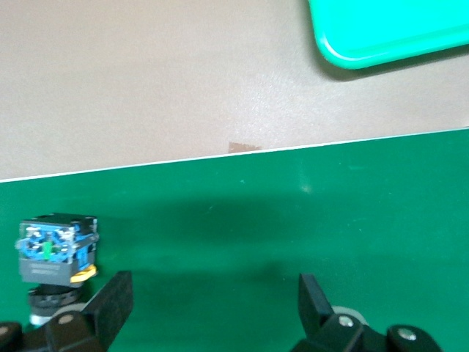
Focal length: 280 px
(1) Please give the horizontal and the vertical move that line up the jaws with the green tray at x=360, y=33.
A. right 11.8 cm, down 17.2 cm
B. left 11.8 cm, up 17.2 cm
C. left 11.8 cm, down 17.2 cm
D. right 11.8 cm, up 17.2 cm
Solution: D.
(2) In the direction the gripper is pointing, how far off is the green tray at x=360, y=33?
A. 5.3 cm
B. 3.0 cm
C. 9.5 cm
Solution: C.
